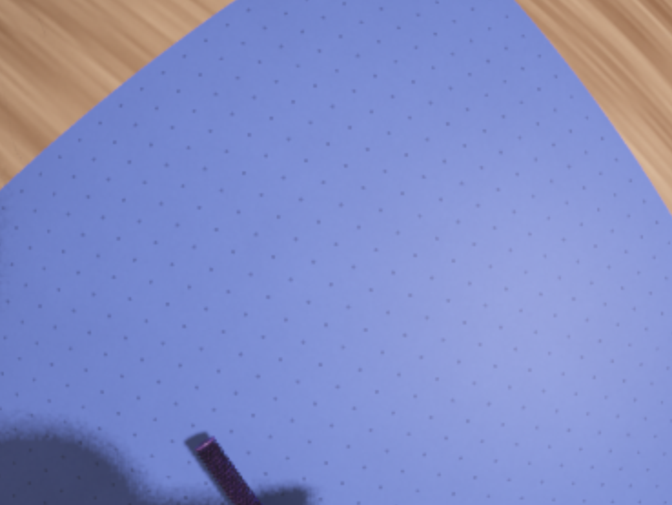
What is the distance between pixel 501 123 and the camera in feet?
0.621

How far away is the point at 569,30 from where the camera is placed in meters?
0.194

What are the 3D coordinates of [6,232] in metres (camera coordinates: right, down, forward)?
(-0.110, -0.009, 0.178)

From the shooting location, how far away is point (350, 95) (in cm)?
18.7

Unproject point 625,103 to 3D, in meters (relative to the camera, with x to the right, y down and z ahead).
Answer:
(0.105, -0.055, 0.194)

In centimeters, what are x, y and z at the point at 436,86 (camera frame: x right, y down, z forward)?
(3.3, -5.5, 18.9)

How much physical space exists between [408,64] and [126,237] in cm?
10.8

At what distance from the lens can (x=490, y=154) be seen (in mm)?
189

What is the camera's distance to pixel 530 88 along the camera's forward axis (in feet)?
0.626

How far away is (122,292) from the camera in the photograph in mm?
179

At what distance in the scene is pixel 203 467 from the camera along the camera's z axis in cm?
17.7

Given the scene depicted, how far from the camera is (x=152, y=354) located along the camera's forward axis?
7.02 inches

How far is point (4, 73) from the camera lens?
18.1cm
